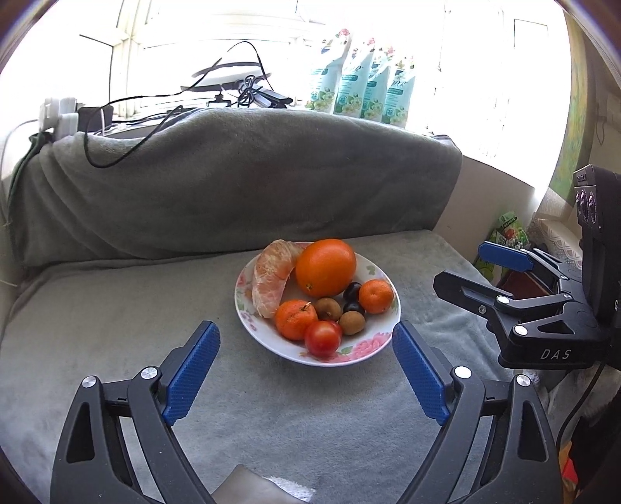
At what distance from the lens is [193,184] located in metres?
0.24

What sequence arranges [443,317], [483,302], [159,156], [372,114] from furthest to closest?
1. [372,114]
2. [443,317]
3. [159,156]
4. [483,302]

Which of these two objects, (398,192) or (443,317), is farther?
(398,192)

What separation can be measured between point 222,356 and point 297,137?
10.14 inches

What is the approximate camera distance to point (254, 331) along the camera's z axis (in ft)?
0.67

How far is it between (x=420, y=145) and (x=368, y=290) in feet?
0.89

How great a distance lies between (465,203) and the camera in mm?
482

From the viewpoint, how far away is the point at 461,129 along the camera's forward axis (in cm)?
118.6

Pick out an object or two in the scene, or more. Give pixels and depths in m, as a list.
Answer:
- flowered plate (365, 349): 0.202 m
- red tomato (323, 338): 0.193 m
- blanket-covered backrest (241, 186): 0.271 m

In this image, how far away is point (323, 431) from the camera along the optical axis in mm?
159

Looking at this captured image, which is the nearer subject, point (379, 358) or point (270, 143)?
point (379, 358)

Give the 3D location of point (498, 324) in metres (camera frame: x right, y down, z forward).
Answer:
(0.092, 0.032, 0.083)

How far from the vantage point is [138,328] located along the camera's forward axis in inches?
8.22

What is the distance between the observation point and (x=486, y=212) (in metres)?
0.54

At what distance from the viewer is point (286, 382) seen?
195 mm

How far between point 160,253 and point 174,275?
0.142ft

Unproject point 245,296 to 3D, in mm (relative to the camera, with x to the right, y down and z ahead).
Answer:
(-62, 40, 239)

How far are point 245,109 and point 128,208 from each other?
185 millimetres
